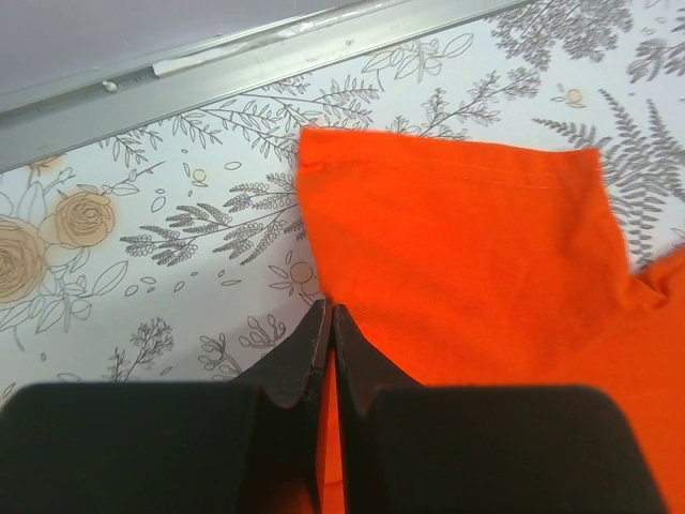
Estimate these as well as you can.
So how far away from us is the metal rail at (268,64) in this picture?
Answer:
8.5 inches.
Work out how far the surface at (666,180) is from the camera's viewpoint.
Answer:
8.8 inches.
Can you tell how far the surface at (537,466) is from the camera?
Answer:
1.2 inches.
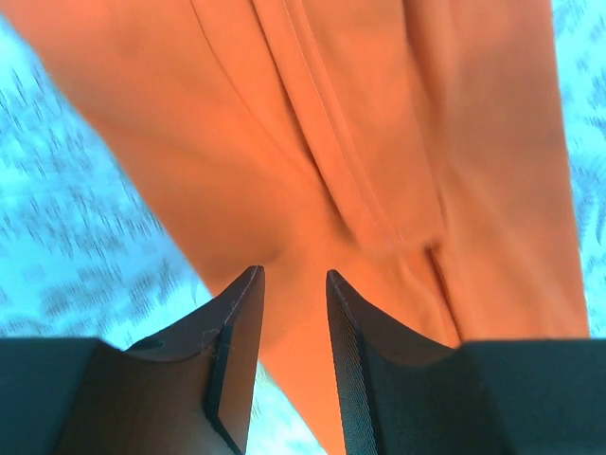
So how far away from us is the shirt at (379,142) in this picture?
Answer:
6.3 inches.
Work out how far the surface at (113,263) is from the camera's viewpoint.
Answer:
6.4 inches.
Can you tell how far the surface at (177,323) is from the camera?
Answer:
3.5 inches.
